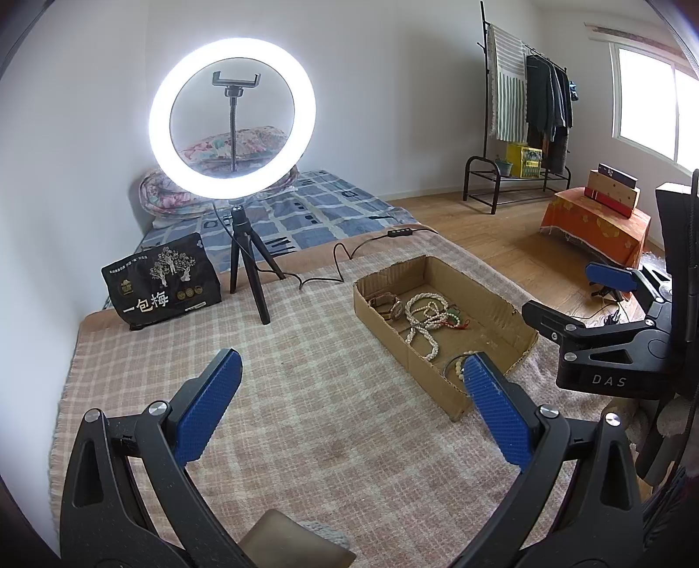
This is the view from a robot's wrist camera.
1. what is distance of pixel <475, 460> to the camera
8.9 in
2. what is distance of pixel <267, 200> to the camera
43.6 in
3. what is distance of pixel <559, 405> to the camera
10.1 in
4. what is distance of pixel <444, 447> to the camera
9.8 in
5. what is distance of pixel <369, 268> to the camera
22.6 in
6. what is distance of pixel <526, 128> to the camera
64.7 in
